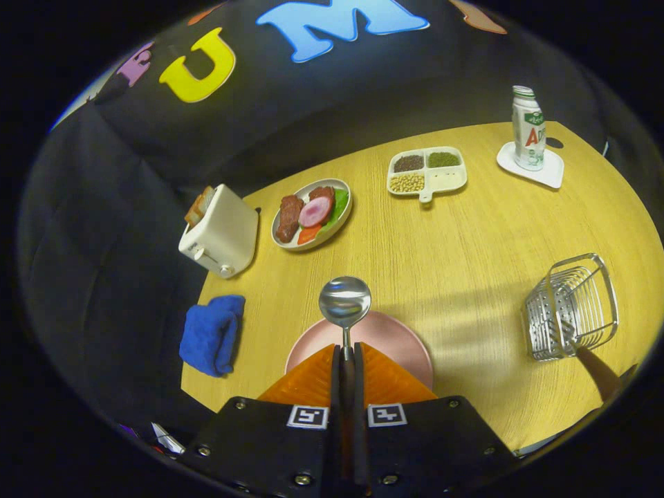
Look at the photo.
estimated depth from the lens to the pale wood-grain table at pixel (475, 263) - 25.7 cm
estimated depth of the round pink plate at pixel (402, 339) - 23.2 cm
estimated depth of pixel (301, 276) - 39.8 cm
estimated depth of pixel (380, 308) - 28.8 cm
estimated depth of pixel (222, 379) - 32.6 cm
